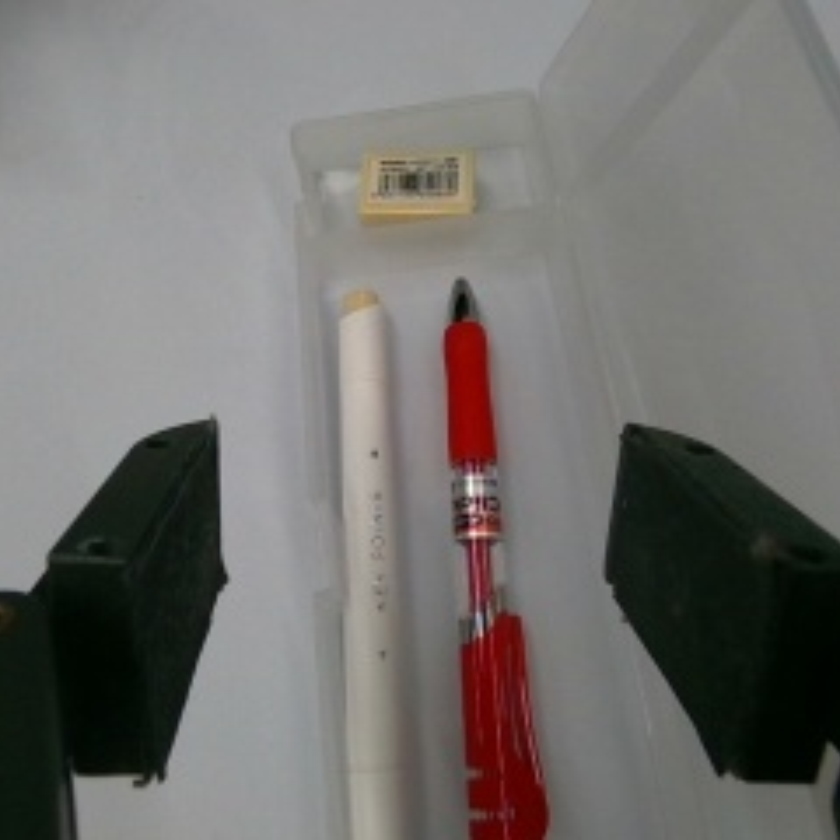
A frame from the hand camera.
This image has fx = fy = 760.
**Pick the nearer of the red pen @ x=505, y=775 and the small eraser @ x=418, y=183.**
the red pen

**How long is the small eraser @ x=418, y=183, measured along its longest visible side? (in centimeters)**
3.2 cm

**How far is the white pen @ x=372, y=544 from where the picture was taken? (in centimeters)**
17.7 cm

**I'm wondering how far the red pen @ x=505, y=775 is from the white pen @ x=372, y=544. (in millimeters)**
56 mm

